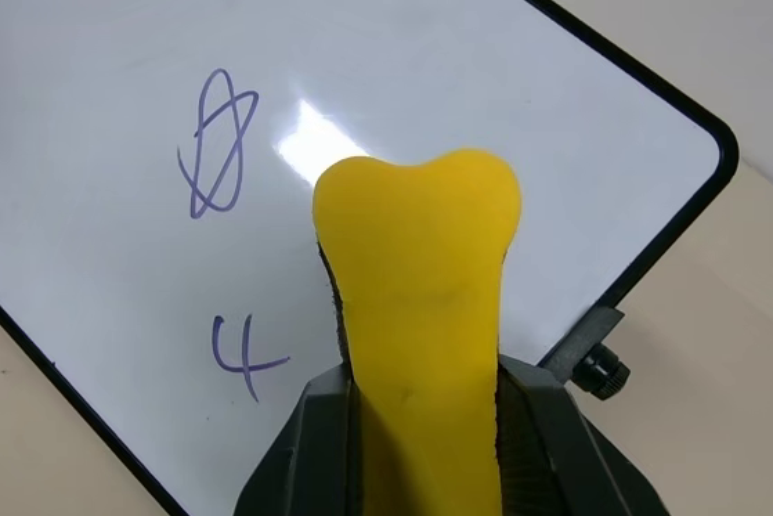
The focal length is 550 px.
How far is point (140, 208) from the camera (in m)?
0.18
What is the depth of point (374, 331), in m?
0.09
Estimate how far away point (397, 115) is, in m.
0.17
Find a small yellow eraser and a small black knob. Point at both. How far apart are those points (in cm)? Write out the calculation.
Small yellow eraser: pixel (414, 240), depth ≈ 8.6 cm
Small black knob: pixel (602, 375), depth ≈ 14.8 cm
Difference in the image plane ≈ 6.2 cm
Depth difference = 14.8 − 8.6 = 6.2 cm
Total distance = √(difference in the image plane² + depth difference²) = √(6.2² + 6.2²) = 8.8 cm
